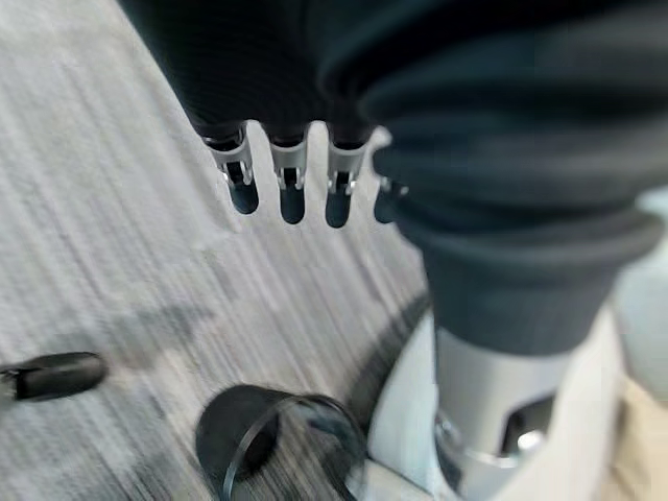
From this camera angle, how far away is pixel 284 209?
0.198 m

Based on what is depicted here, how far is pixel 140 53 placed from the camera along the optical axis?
0.584 m

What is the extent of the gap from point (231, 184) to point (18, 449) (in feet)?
1.818

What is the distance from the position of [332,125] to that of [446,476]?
0.110 metres

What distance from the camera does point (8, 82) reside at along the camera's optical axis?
0.475m

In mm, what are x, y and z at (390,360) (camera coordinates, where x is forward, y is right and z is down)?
(825, 126, 230)

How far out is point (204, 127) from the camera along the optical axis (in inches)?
4.10

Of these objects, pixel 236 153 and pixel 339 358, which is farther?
pixel 339 358

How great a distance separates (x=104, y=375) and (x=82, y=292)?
0.130m

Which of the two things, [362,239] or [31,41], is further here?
[362,239]

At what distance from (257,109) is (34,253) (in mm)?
571

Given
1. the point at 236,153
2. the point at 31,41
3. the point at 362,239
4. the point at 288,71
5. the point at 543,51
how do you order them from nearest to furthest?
the point at 543,51
the point at 288,71
the point at 236,153
the point at 31,41
the point at 362,239

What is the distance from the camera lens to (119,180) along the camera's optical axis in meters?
0.542

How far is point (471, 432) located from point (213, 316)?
586 millimetres

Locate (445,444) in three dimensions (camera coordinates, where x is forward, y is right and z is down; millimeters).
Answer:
(82, 26, 44)

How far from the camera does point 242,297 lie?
0.628m

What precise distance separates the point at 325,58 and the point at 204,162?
637mm

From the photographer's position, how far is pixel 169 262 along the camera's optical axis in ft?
1.861

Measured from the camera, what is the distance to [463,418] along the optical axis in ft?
0.237

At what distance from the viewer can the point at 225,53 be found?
6.8cm

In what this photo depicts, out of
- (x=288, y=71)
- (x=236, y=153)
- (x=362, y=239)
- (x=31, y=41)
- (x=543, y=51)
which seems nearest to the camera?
(x=543, y=51)

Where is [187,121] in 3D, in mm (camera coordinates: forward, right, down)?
(610, -286, -276)

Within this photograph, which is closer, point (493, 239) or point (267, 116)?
point (493, 239)
